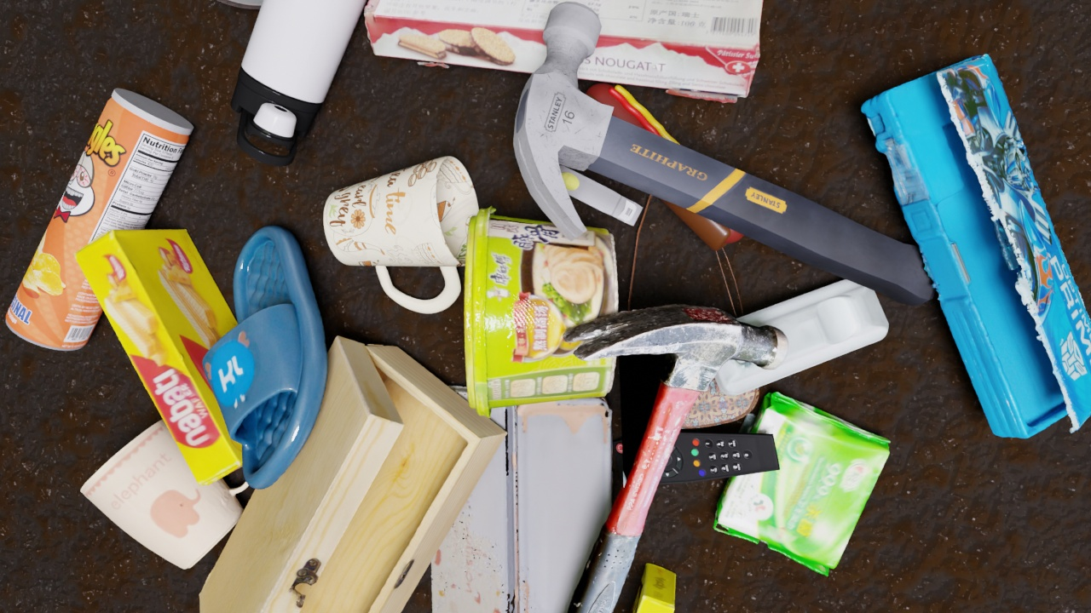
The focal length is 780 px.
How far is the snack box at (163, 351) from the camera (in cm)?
61.7
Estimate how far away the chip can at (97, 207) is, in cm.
63.7
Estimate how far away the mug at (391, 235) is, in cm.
59.9
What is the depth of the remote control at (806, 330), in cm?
54.7
